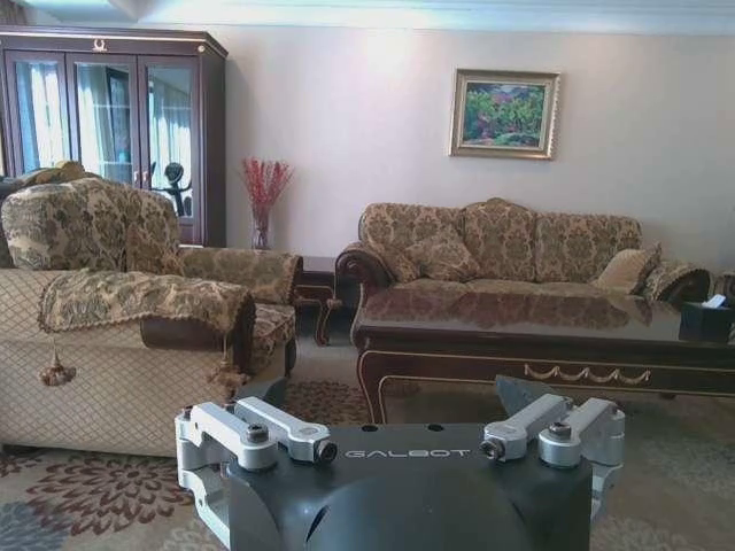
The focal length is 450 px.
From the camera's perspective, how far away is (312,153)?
3.620 meters

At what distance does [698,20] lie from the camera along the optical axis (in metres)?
3.312

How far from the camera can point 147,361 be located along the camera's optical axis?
4.985 feet

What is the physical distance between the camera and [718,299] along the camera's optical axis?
180.9cm

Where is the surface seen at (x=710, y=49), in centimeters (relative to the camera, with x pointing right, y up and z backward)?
(254.7, 172.9, -334.8)

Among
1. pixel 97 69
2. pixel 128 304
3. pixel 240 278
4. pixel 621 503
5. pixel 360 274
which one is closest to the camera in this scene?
pixel 128 304

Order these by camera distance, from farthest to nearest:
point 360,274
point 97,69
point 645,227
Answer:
point 645,227 > point 97,69 > point 360,274

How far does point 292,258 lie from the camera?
7.570ft

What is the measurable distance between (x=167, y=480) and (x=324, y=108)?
290.8 centimetres

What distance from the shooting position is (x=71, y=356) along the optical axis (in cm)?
146.5

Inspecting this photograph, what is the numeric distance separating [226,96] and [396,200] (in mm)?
1580

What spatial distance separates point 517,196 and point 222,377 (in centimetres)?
292.6

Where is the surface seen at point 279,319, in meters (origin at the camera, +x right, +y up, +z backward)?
(-0.383, -0.164, -1.947)

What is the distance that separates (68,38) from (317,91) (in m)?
1.748

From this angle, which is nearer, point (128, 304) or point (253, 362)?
point (128, 304)

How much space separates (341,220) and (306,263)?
632 mm

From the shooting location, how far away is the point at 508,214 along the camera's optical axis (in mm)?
3363

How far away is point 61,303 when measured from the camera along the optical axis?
1.339 m

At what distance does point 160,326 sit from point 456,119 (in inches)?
114.03

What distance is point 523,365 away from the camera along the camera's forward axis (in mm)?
1659

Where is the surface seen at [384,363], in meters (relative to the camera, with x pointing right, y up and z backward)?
(0.057, -0.304, -1.685)

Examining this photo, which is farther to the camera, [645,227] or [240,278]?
[645,227]

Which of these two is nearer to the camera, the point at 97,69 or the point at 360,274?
the point at 360,274
